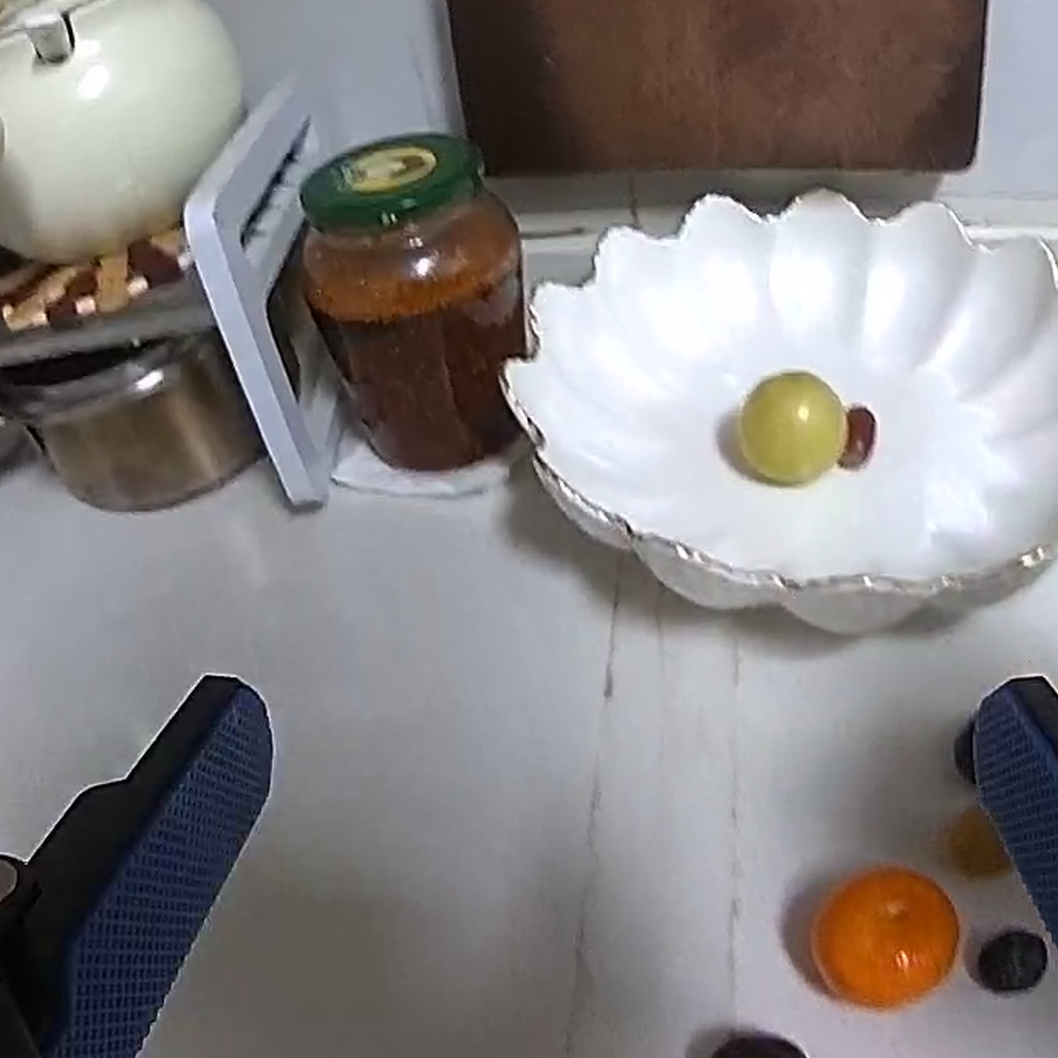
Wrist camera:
(1) Planning a pinch grasp on the green round fruit: how wide is it (cm)? Roughly is fine.
Solution: 5cm
(2) Camera-to-cream pot at (95, 88) range?
Options: 22cm | 55cm | 35cm | 86cm
Solution: 35cm
(3) What's the 3D distance the white scalloped bowl at (998, 382) to the green-lidded jar at (413, 257)?
Options: 61cm | 29cm
Solution: 29cm
(4) How far into the scene is the green-lidded jar, counting from the camera?
Options: 78cm | 39cm | 20cm
Solution: 39cm
